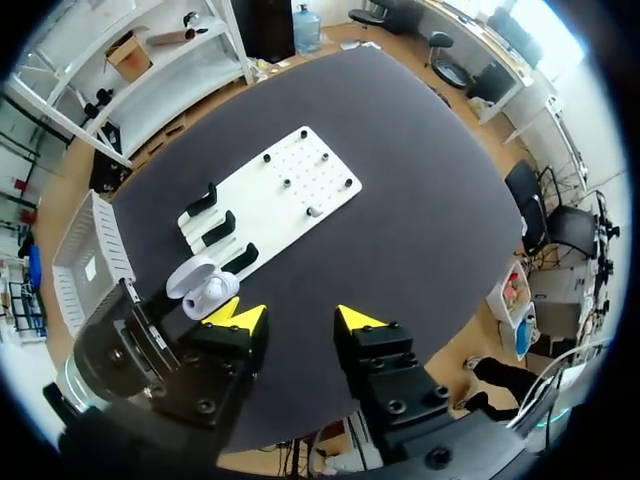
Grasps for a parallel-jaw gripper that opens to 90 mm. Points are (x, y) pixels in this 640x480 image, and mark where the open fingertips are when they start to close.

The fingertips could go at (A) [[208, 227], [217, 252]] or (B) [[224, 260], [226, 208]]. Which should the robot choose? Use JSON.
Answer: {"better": "A", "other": "blocked"}

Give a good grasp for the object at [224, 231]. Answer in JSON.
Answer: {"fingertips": [[216, 221], [230, 242]]}

